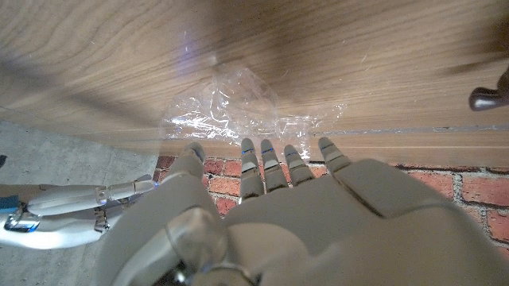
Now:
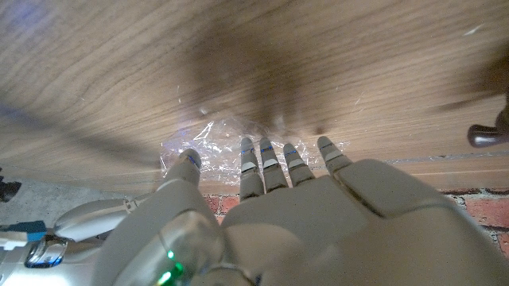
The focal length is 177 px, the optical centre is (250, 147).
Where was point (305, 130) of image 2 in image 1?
[309, 90]
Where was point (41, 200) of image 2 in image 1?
[59, 151]
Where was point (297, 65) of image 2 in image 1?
[305, 12]
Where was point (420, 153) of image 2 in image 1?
[423, 123]
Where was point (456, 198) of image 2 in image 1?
[455, 175]
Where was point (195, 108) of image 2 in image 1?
[201, 58]
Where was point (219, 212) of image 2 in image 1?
[222, 174]
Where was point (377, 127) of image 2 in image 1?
[382, 90]
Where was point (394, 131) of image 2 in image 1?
[400, 95]
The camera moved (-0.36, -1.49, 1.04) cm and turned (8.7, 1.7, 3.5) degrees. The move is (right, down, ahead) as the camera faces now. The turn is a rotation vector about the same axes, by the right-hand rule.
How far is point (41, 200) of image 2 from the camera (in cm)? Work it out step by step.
Same point in image 1: (59, 151)
Lens distortion: small
Corrected for the turn = (59, 151) rotated by (-8.7, -1.7, -3.5) degrees = (45, 191)
Disparity in y = 191 - 200 = -9 px, too small to triangulate
Depth by eye ~ 62.3 cm
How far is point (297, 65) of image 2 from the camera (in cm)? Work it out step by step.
Same point in image 1: (305, 12)
Lens distortion: small, but non-square pixels can throw off triangulation
Depth by eye ~ 11.8 cm
